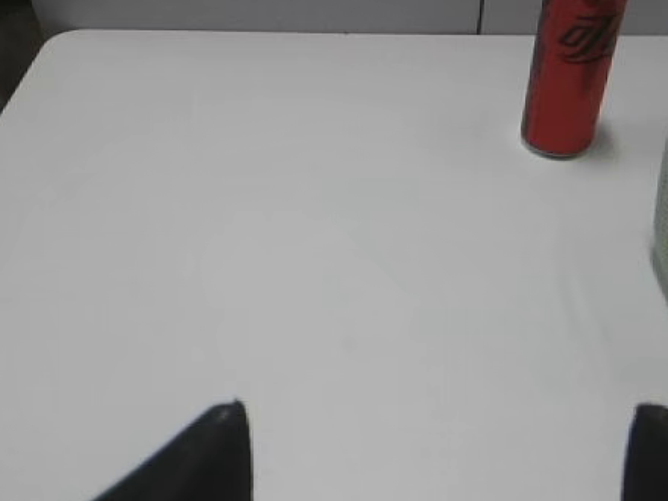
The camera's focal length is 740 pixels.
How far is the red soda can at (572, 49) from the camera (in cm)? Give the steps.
Actual size ~ 5.3 cm
Edge pixels: (534, 43), (612, 56)
Size in the image = sqrt((612 - 534)**2 + (56 - 43)**2) = 79 px
Distance from the camera = focal length * actual size / size in the image = 740 * 5.3 / 79 = 49.6 cm
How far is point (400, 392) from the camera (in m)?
0.406
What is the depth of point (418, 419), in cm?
39.5
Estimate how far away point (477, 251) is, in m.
0.479
